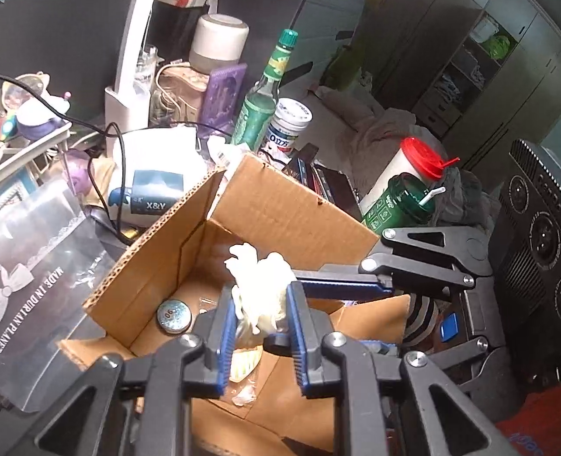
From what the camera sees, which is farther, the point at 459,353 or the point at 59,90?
the point at 59,90

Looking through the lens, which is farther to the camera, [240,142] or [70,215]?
[240,142]

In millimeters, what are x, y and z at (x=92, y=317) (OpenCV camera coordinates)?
(-100, 50, 112)

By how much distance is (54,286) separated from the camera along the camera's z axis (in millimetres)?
198

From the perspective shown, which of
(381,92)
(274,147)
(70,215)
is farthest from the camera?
(381,92)

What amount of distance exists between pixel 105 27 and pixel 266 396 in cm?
55.6

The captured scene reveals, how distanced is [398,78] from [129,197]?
257.2cm

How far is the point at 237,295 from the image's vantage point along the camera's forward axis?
0.116m

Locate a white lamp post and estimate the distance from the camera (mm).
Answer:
[136,25], 190 mm

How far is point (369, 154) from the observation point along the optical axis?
0.912 m

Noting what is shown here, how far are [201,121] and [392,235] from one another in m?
0.396

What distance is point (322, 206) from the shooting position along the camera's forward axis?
229 millimetres

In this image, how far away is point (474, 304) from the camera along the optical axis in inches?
4.56

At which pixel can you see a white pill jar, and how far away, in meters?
(287,125), 0.457 meters

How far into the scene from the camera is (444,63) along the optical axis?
1677 mm

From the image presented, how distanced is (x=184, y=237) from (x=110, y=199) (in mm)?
127

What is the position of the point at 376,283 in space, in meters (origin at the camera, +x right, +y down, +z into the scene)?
(0.050, 0.028, 0.129)

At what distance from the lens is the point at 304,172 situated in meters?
0.461

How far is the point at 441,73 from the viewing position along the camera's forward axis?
175.7cm

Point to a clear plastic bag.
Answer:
(14, 291)

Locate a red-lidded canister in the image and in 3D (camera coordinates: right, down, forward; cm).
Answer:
(420, 156), at (22.3, -11.0, 37.2)

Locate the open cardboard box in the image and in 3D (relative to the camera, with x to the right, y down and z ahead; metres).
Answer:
(298, 208), at (0.016, -0.016, 0.230)

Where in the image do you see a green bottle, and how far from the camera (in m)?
[263, 99], 0.353 m
